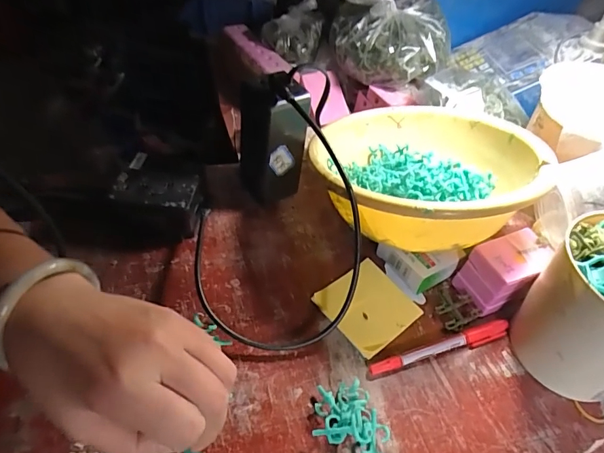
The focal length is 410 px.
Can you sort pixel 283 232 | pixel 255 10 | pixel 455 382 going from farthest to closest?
pixel 255 10
pixel 283 232
pixel 455 382

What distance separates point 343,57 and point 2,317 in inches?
20.06

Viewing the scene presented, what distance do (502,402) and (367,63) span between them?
42.5 centimetres

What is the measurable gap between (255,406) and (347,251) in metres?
0.175

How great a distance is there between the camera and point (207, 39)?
2.640 feet

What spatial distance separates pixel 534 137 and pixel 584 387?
23.7 cm

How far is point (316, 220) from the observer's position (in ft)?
1.506

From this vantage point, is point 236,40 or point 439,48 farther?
point 236,40

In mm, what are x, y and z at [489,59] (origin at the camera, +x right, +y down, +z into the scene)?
(272, -242, 601)

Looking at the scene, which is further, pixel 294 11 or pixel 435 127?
pixel 294 11

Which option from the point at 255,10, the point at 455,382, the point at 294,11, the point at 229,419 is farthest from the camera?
the point at 255,10

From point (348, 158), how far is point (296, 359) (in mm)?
255

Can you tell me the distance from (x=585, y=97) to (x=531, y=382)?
292 millimetres

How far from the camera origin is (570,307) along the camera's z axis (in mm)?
298

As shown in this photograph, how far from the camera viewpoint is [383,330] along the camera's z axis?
14.49 inches

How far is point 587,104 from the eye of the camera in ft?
1.381

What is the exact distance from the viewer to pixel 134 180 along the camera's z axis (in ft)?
1.312

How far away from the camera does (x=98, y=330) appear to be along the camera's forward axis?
8.61 inches

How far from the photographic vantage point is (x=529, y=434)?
32.4cm

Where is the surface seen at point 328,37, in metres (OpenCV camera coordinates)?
(0.039, -0.276, 0.605)

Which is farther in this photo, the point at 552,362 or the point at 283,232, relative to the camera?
the point at 283,232

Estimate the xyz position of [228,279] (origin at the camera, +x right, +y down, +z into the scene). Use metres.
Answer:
(-0.069, 0.050, 0.389)

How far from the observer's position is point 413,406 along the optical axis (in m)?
0.329
